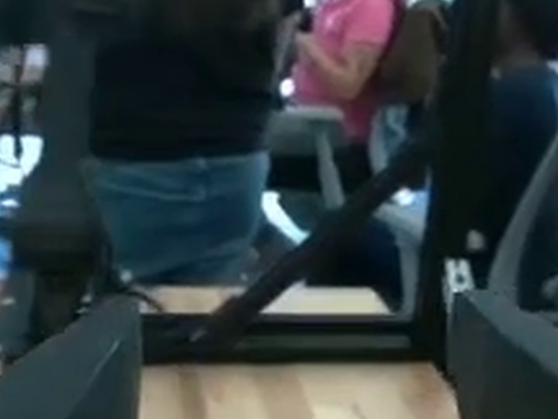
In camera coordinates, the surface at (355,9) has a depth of 278.7 cm.
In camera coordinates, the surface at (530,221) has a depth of 160.2 cm.
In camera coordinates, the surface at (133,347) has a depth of 9.2 cm.
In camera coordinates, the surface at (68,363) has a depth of 8.2 cm.
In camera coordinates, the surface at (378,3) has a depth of 280.4 cm.
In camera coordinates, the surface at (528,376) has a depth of 8.6 cm.
